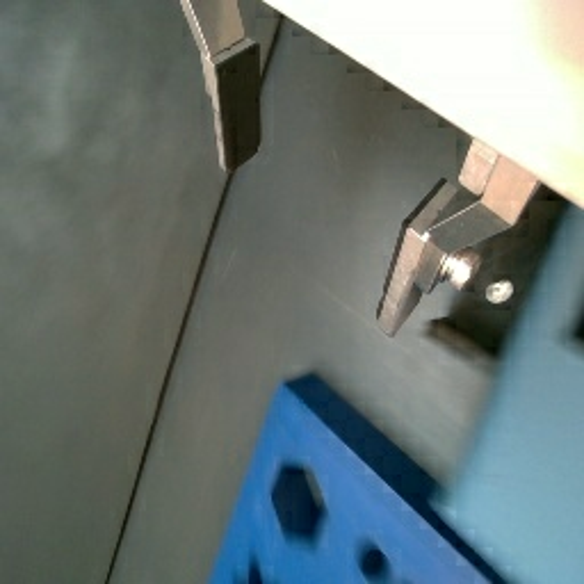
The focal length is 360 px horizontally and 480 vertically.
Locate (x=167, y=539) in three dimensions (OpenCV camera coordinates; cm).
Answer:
(-12.5, 19.5, 37.5)

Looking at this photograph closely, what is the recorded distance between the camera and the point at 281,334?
1.006 feet

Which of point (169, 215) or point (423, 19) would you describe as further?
point (169, 215)

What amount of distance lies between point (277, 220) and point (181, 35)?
0.137 m

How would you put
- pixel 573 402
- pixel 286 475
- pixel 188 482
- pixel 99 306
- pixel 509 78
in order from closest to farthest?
pixel 509 78
pixel 573 402
pixel 286 475
pixel 99 306
pixel 188 482

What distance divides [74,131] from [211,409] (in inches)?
8.56

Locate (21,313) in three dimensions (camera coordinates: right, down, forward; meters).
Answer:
(-0.237, 0.013, 0.318)

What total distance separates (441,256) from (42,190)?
319 millimetres

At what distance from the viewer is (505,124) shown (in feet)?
0.209

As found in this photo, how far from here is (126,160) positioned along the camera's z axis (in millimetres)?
305

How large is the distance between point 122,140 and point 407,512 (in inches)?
11.76

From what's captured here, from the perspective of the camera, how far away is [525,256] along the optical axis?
8.35 inches

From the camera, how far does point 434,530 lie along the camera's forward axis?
196mm

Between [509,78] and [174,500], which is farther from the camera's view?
[174,500]

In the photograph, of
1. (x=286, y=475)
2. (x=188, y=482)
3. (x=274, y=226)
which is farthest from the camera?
(x=188, y=482)

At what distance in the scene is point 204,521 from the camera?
349 mm

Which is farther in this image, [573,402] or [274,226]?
[274,226]

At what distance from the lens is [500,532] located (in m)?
0.132

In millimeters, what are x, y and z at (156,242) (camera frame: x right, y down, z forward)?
(-120, -36, 330)

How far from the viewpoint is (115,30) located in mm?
278

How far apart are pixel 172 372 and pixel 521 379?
31.5 cm

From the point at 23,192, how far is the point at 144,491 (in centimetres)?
25.7

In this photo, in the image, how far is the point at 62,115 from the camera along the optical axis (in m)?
0.285
